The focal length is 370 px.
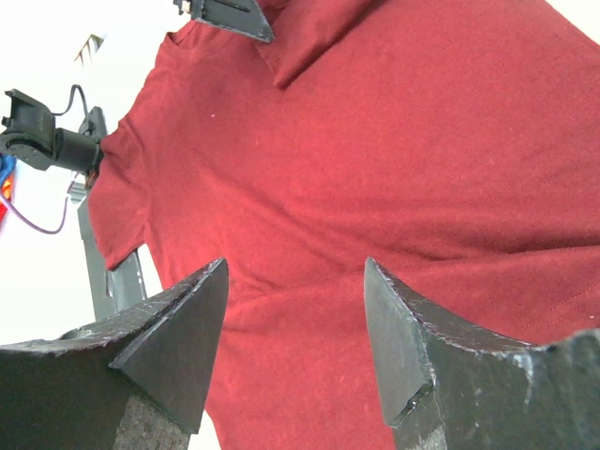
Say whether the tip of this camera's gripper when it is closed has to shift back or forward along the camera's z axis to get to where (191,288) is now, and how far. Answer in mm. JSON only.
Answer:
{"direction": "back", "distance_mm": 38}

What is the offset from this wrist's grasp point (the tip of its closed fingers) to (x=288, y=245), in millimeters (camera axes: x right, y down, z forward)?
(-13, 3, 202)

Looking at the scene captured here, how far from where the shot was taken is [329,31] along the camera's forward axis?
36.5 centimetres

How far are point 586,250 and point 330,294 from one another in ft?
0.57

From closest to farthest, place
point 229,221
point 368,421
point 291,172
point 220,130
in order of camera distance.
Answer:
point 368,421, point 291,172, point 229,221, point 220,130

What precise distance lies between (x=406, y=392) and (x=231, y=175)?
0.36 metres

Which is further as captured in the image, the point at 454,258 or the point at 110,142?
the point at 110,142

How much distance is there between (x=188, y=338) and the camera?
0.10 m

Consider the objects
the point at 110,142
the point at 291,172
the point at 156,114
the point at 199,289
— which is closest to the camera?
the point at 199,289

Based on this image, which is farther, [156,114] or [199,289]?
[156,114]

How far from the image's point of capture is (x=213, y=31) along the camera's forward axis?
483mm

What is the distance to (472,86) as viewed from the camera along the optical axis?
0.28 meters

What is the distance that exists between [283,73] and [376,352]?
0.34 metres

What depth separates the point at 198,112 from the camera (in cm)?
47.4

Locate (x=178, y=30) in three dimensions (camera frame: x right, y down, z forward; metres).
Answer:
(-0.190, -0.285, 0.540)

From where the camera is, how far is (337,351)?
0.31 meters

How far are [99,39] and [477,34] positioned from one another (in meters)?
0.75

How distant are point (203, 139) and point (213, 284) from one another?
367 millimetres

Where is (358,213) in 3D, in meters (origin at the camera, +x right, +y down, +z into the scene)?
(0.042, -0.008, 0.307)

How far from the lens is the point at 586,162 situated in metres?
0.23

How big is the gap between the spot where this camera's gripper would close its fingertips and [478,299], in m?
0.16

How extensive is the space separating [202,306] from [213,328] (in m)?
0.01

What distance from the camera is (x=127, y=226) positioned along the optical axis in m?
0.52

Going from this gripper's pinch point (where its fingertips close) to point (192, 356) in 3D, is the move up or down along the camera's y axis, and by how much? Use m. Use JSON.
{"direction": "down", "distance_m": 0.020}

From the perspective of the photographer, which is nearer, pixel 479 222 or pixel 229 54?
pixel 479 222

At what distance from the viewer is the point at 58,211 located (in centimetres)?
68.0

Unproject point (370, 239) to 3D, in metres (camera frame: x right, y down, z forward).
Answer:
(0.051, 0.013, 0.296)
